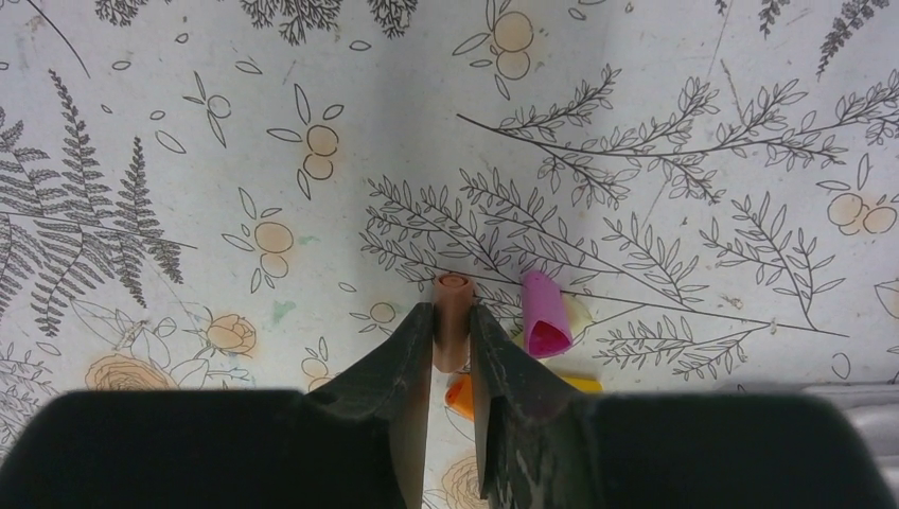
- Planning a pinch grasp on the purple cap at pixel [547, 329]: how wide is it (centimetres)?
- Around 1.1 cm across.
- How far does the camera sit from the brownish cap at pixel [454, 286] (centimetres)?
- The depth is 14.2 cm.
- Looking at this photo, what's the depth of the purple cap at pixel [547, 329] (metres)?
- The depth is 0.126 m.
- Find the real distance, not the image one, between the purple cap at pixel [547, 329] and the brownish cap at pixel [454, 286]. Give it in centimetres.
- roughly 3.2 cm
